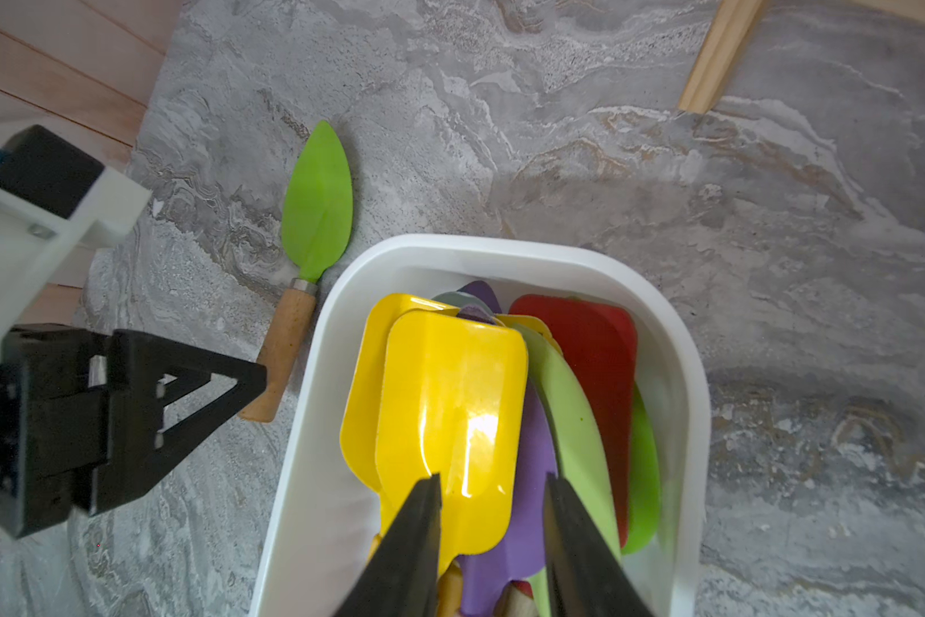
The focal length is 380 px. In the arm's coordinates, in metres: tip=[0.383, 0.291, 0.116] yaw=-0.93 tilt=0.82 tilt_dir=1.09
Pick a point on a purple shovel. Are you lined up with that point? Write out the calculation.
Purple shovel: pixel (514, 559)
Where the gripper would land, going straight down: (547, 468)
Error right in the image ≈ -0.018 m
Error up in the image ≈ -0.034 m
Image right, in the arm's axes = (cos(yaw), sin(yaw)) = (cos(-0.93), sin(-0.93)) = (0.598, -0.802)
Image up, in the arm's axes = (-sin(yaw), cos(yaw)) = (0.802, 0.598)
Move = error right × image right + error up × image up = -0.018 × (0.598, -0.802) + (-0.034) × (0.802, 0.598) = (-0.038, -0.006) m
Goal = tip + move = (0.383, 0.291) + (-0.038, -0.006) = (0.345, 0.285) m
Distance to move = √((-0.038)² + (-0.006)²) = 0.038 m
Lined up (within 0.02 m)? 0.038 ≥ 0.02, so no
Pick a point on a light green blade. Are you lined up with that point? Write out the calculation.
Light green blade: pixel (317, 217)
Where the gripper would land, going straight down: (547, 468)
Error right in the image ≈ -0.186 m
Error up in the image ≈ 0.136 m
Image right, in the arm's axes = (cos(yaw), sin(yaw)) = (cos(-0.93), sin(-0.93)) = (0.598, -0.802)
Image up, in the arm's axes = (-sin(yaw), cos(yaw)) = (0.802, 0.598)
Move = error right × image right + error up × image up = -0.186 × (0.598, -0.802) + 0.136 × (0.802, 0.598) = (-0.002, 0.230) m
Goal = tip + move = (0.383, 0.291) + (-0.002, 0.230) = (0.381, 0.521) m
Distance to move = √((-0.002)² + 0.230²) = 0.230 m
Lined up (within 0.02 m)? 0.230 ≥ 0.02, so no
